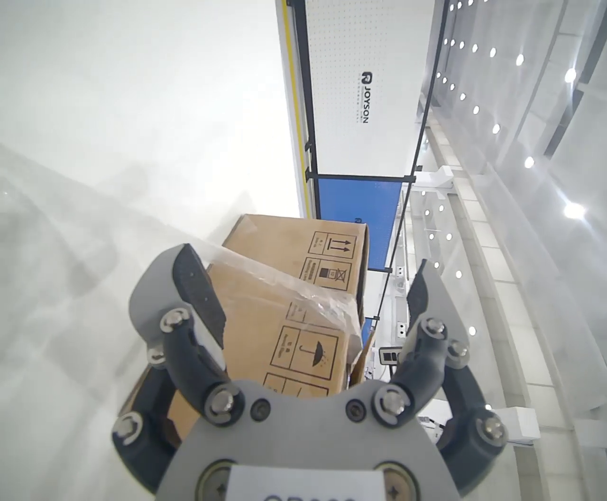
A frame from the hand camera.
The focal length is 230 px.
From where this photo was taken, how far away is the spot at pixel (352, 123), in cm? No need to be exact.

206 cm

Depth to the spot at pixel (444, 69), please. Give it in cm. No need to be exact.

594 cm

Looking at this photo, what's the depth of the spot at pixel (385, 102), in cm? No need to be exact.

189 cm

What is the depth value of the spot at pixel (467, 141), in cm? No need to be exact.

571 cm

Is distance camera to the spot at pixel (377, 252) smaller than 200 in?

Yes

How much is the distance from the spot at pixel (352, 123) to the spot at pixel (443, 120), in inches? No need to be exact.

230 in

